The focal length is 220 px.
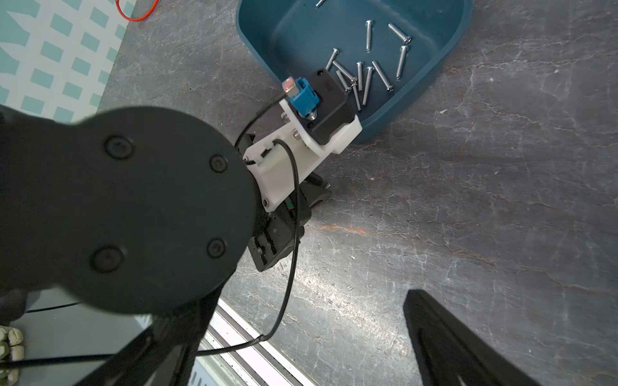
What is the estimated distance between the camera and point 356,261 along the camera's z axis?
24.1cm

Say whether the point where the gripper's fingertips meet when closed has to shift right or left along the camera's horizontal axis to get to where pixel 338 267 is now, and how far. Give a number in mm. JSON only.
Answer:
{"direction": "right", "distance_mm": 38}

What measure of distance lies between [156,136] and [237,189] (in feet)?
0.102

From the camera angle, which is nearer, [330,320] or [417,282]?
[417,282]

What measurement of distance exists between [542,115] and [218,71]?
1.405 ft

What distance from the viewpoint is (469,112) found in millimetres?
216

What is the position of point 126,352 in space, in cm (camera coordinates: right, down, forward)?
(-5.3, 4.6, 6.5)

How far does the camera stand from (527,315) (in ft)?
0.593

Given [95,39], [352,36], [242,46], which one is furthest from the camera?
[95,39]

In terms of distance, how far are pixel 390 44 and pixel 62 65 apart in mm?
724

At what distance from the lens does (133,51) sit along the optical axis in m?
0.508

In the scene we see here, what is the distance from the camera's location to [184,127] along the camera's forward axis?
0.076 m

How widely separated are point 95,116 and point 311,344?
0.900 ft

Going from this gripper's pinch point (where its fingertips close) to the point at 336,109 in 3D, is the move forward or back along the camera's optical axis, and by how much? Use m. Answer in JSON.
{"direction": "forward", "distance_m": 0.049}

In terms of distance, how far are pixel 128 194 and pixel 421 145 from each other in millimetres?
247

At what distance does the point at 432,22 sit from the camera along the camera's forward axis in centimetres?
22.2

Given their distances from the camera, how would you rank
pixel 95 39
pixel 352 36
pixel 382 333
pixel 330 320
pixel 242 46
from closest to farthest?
1. pixel 382 333
2. pixel 330 320
3. pixel 352 36
4. pixel 242 46
5. pixel 95 39

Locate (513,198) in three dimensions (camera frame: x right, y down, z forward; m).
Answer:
(0.189, 0.010, 0.195)

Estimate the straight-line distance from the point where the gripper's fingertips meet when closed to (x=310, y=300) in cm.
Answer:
17.8

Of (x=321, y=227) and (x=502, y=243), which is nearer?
(x=502, y=243)

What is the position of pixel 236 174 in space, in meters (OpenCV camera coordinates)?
(-0.027, -0.005, 0.086)

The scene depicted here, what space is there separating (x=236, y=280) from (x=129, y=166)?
273 millimetres

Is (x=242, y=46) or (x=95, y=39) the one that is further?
(x=95, y=39)

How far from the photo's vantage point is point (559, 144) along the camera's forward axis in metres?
0.187

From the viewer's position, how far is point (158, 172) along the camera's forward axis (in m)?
0.069

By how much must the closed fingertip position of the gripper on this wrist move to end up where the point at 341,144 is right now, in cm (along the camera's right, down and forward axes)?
(2.8, -8.1, 7.4)

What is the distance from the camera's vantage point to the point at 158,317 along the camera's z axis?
76mm
